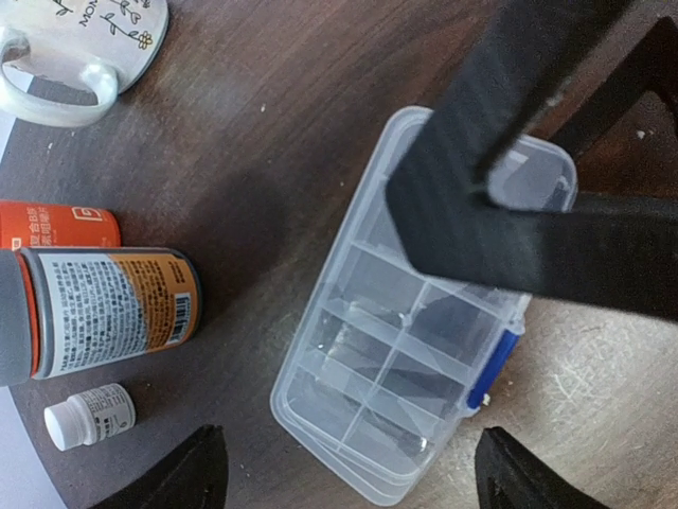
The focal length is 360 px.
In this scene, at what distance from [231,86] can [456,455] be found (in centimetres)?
20.5

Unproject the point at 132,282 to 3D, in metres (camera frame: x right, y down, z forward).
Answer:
(-0.090, 0.007, 0.131)

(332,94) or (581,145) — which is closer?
(581,145)

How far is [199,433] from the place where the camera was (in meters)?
0.084

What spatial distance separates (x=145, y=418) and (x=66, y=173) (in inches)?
8.30

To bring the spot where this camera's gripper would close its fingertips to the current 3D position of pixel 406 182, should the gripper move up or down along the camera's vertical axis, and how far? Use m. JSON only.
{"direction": "up", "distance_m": 0.064}

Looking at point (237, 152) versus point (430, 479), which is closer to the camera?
point (430, 479)

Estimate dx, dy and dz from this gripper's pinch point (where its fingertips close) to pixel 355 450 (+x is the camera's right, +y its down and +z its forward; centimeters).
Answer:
(0.2, 1.4, 2.5)

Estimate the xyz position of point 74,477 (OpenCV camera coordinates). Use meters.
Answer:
(-0.296, 0.230, 0.260)

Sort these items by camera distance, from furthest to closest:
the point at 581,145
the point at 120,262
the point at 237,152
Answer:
1. the point at 237,152
2. the point at 120,262
3. the point at 581,145

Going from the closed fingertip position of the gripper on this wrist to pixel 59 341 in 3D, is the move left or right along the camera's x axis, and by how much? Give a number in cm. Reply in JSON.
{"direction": "left", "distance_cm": 10.3}

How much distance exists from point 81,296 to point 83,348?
2.0 cm

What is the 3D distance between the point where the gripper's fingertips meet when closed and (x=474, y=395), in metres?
0.039

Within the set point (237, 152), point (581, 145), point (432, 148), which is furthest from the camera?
point (237, 152)

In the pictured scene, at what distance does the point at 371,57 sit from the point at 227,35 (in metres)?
0.093

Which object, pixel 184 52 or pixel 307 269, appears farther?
pixel 184 52

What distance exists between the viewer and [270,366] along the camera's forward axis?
0.159 m

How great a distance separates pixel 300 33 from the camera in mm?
150

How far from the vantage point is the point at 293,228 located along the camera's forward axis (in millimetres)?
153

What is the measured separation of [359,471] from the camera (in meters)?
0.116

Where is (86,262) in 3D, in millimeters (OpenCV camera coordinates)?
(-103, -1, 115)

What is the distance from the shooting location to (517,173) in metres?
0.097

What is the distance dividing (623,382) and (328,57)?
18.7 centimetres

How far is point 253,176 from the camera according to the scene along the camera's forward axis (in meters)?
0.159

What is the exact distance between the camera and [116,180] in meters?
0.201

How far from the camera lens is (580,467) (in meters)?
0.110

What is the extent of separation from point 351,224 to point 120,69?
0.185m
